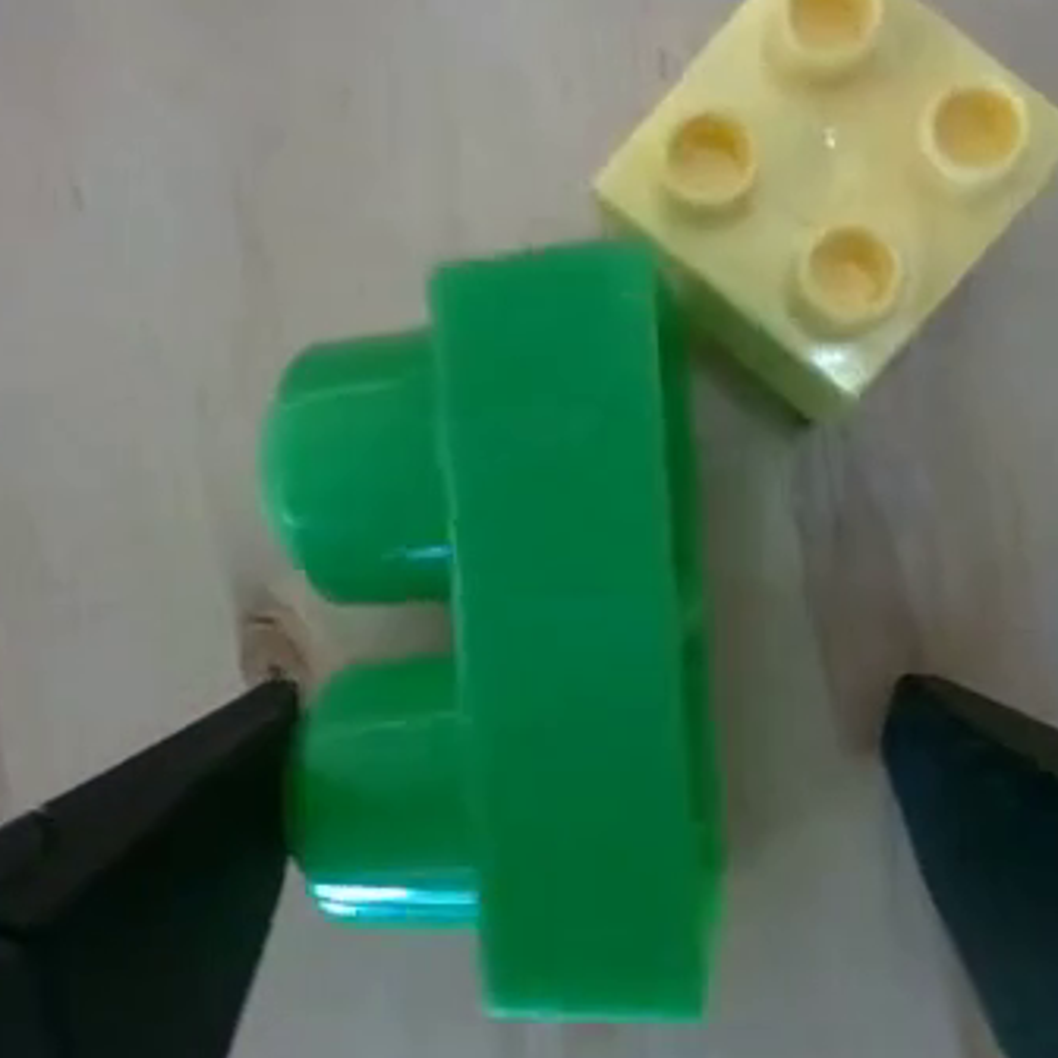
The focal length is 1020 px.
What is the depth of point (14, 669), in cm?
11.7
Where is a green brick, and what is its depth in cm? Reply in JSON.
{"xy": [524, 757], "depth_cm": 7.7}
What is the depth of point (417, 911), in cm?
8.6
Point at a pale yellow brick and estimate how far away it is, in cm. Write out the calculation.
Location: (839, 162)
Endpoints: (697, 57), (955, 283)
Apparent size = √((955 − 697)² + (283 − 57)²) = 343 px
Physical size ≈ 2.9 cm
Depth = focal length × physical size ÷ apparent size = 1020 × 2.9 ÷ 343 = 8.6 cm
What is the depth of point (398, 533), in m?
0.09
